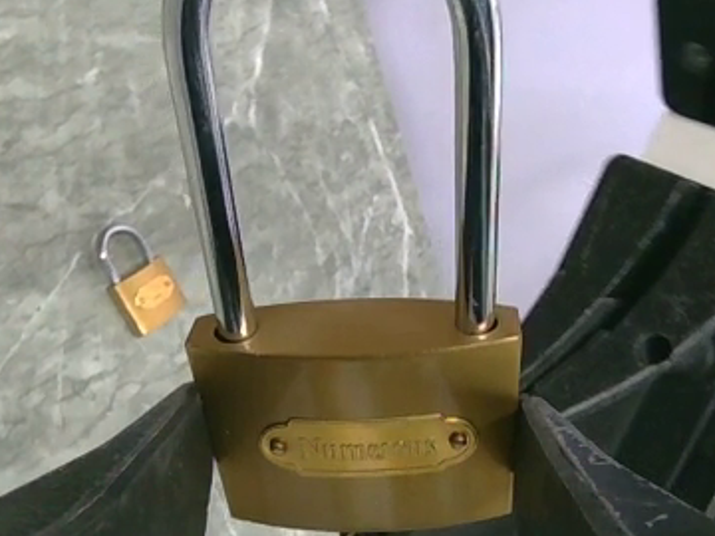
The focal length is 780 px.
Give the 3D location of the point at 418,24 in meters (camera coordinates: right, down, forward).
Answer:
(0.054, -0.214, 0.698)

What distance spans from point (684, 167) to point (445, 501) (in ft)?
0.370

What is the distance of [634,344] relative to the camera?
0.175 meters

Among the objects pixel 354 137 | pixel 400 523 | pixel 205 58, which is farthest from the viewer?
pixel 354 137

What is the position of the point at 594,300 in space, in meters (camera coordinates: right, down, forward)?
(0.058, 0.008, 0.186)

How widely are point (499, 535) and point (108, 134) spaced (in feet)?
1.126

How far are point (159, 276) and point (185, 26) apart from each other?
0.334 meters

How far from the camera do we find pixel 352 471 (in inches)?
5.24

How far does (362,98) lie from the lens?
0.643 meters

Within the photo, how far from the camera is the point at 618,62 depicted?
61.3cm

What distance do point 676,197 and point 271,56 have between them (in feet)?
1.371

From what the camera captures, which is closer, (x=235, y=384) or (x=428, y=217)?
(x=235, y=384)

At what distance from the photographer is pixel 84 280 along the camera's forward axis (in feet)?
1.334

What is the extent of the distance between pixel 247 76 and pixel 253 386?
0.437 meters

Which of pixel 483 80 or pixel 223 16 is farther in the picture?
pixel 223 16

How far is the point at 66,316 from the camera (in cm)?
39.4

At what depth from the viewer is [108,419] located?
1.315ft

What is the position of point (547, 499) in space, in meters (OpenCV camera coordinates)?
(0.027, 0.033, 0.109)

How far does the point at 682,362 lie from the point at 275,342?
97 mm

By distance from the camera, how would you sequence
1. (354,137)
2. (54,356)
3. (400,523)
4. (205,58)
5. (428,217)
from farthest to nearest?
(428,217), (354,137), (54,356), (400,523), (205,58)

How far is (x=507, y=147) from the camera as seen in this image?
0.680 metres

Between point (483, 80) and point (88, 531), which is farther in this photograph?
point (483, 80)

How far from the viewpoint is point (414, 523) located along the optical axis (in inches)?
5.44
